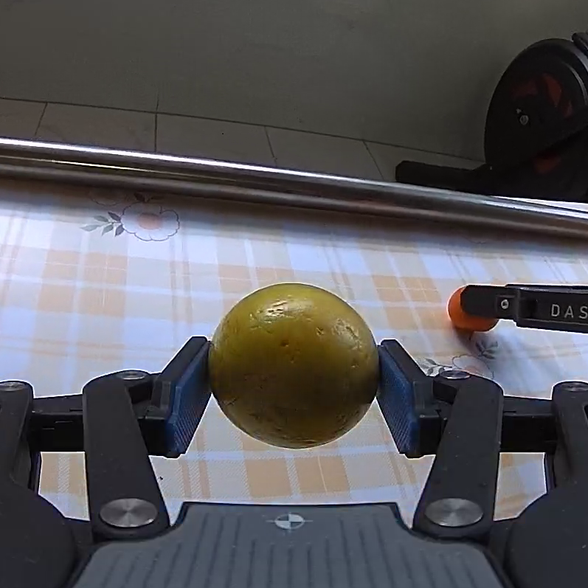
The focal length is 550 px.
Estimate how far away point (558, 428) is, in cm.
8.1
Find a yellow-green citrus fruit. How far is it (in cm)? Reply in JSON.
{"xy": [294, 355], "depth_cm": 12.4}
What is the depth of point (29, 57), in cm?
123.8
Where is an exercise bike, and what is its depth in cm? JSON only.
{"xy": [569, 125], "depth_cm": 114.8}
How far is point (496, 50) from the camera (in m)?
1.454
